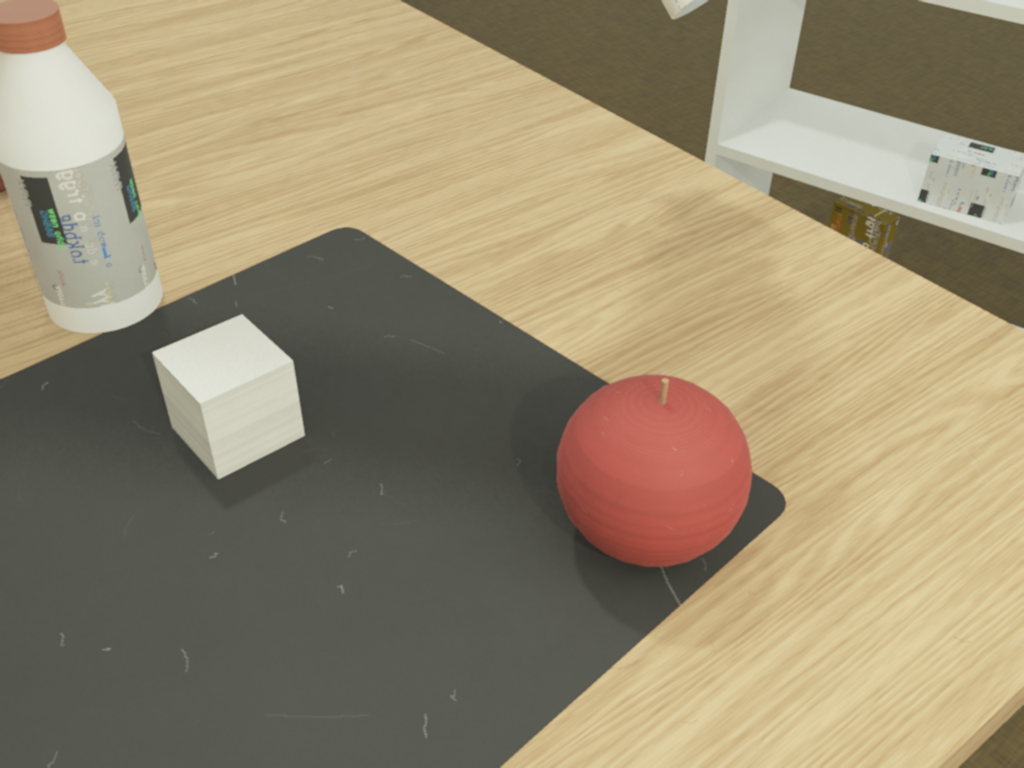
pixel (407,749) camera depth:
0.344m
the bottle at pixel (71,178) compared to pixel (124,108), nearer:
The bottle at pixel (71,178)
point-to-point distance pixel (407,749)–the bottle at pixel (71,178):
0.293m
